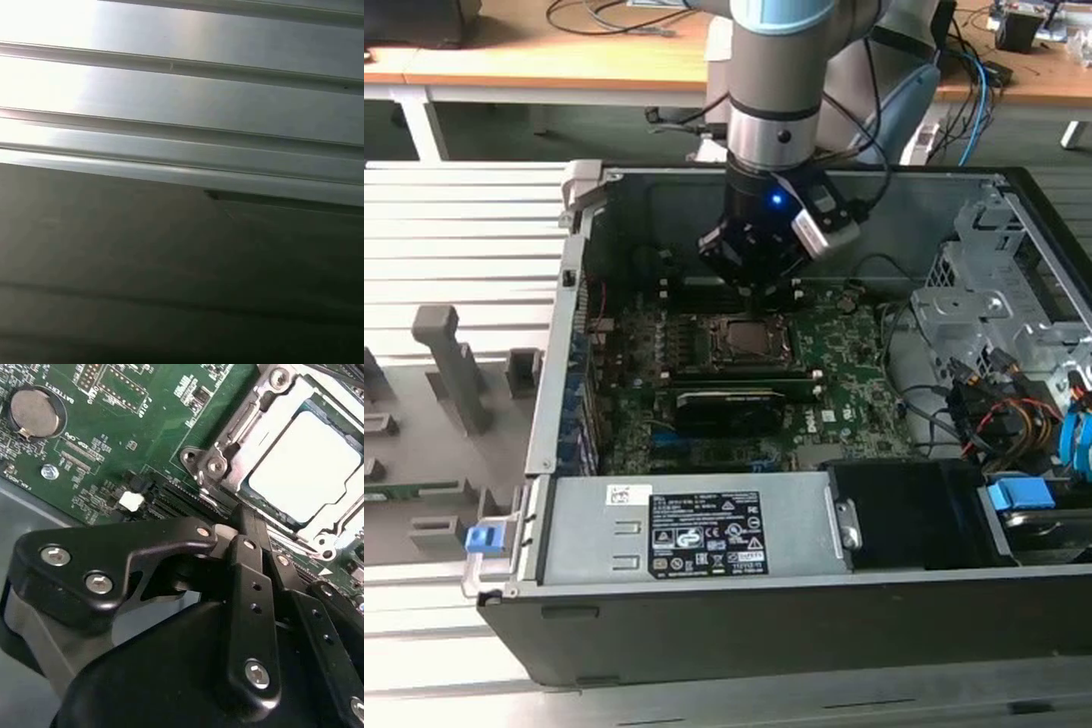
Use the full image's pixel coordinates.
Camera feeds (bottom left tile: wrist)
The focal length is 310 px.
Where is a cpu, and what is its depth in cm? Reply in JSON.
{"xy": [307, 463], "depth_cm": 14.8}
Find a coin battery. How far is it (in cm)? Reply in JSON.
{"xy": [35, 412], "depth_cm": 13.6}
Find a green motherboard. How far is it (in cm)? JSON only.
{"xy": [130, 424], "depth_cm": 14.5}
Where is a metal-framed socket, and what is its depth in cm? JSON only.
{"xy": [209, 463], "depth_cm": 14.8}
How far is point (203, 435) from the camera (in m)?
0.149
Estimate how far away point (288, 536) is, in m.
0.174
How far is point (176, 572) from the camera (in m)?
0.109
